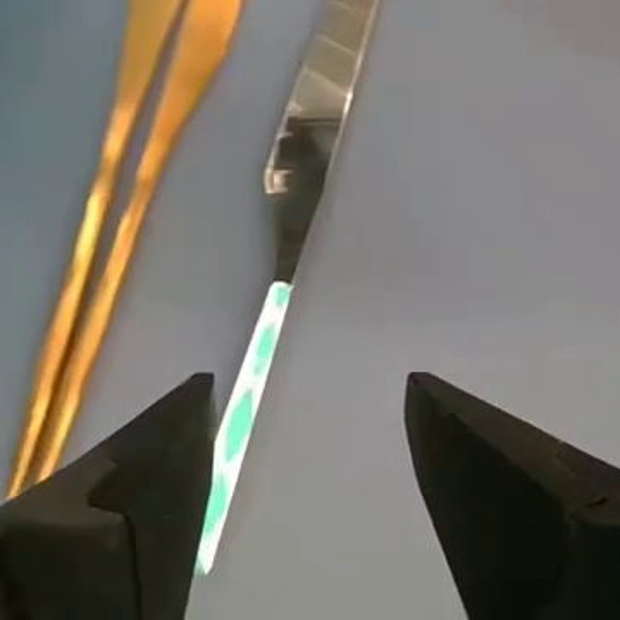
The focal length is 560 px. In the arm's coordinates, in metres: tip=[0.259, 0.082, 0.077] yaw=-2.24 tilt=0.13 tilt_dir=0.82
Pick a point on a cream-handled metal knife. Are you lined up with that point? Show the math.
Cream-handled metal knife: at (310, 130)
Where the gripper would land: (333, 266)
Error right in the picture ≈ -0.009 m
Error up in the picture ≈ 0.045 m
Picture right, in the arm's axes = (cos(yaw), sin(yaw)) = (cos(-2.24), sin(-2.24)) = (-0.620, -0.784)
Picture up, in the arm's axes = (-sin(yaw), cos(yaw)) = (0.784, -0.620)
Move = error right × picture right + error up × picture up = -0.009 × (-0.620, -0.784) + 0.045 × (0.784, -0.620) = (0.041, -0.021) m
Goal = tip + move = (0.259, 0.082) + (0.041, -0.021) = (0.300, 0.061) m
Length of the move = √(0.041² + (-0.021)²) = 0.046 m
Lined up (within 0.02 m)? 0.046 ≥ 0.02, so no
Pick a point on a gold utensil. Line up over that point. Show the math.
Gold utensil: at (133, 78)
Where the gripper would land: (333, 266)
Error right in the picture ≈ -0.066 m
Error up in the picture ≈ 0.061 m
Picture right, in the arm's axes = (cos(yaw), sin(yaw)) = (cos(-2.24), sin(-2.24)) = (-0.620, -0.784)
Picture up, in the arm's axes = (-sin(yaw), cos(yaw)) = (0.784, -0.620)
Move = error right × picture right + error up × picture up = -0.066 × (-0.620, -0.784) + 0.061 × (0.784, -0.620) = (0.089, 0.014) m
Goal = tip + move = (0.259, 0.082) + (0.089, 0.014) = (0.348, 0.096) m
Length of the move = √(0.089² + 0.014²) = 0.090 m
Lined up before moving (within 0.02 m)? 0.090 ≥ 0.02, so no
